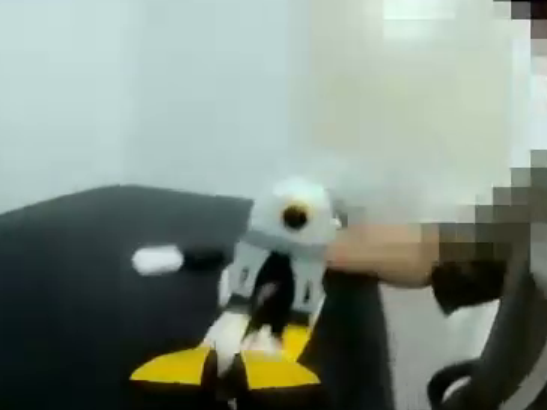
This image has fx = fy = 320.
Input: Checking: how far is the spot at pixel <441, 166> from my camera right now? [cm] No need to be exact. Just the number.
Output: 71
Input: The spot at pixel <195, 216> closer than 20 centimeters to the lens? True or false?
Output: False
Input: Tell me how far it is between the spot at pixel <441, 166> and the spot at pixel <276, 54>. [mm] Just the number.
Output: 489
